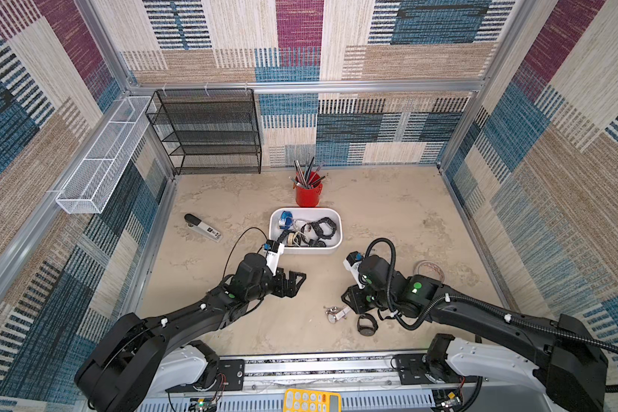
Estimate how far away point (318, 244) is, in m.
0.958
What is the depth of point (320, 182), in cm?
103.6
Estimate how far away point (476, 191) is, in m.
1.055
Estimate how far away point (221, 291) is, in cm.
65.3
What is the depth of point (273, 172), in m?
1.226
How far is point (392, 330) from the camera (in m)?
0.823
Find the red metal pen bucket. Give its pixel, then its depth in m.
(308, 184), 1.068 m
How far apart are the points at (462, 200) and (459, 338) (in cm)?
64.9
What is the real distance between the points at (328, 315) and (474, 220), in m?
0.677
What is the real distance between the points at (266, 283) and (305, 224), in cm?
30.0
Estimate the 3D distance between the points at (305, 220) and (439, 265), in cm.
46.8
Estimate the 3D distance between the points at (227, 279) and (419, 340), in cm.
56.6
